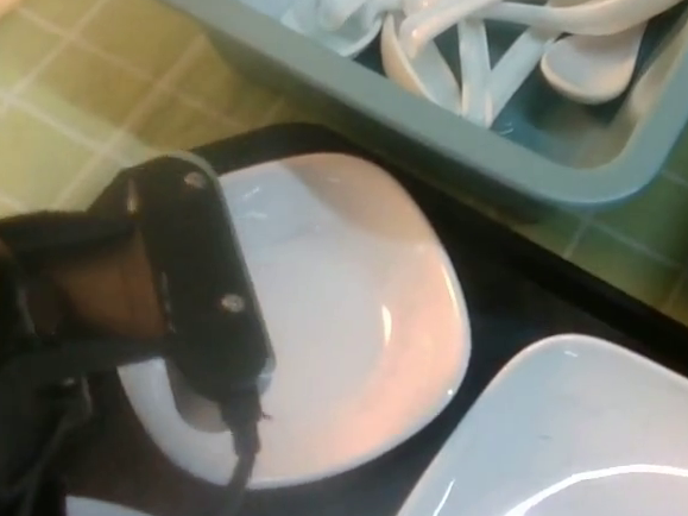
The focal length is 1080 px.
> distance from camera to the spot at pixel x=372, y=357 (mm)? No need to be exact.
approx. 429 mm
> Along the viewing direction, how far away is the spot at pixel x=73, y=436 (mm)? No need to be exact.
approx. 427 mm
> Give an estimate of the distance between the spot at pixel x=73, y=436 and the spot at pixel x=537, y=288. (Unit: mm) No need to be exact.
approx. 188 mm
